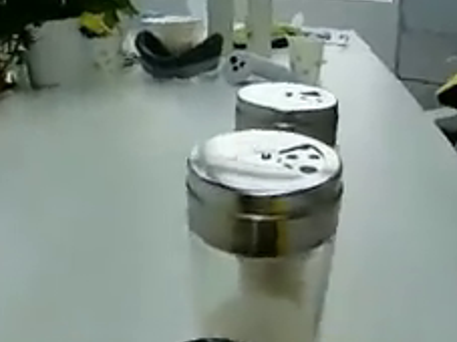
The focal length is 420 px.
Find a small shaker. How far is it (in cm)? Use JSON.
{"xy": [298, 107], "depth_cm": 19.5}
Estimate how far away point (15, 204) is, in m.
0.354
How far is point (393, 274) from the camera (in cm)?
26.2
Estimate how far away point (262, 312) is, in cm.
13.7
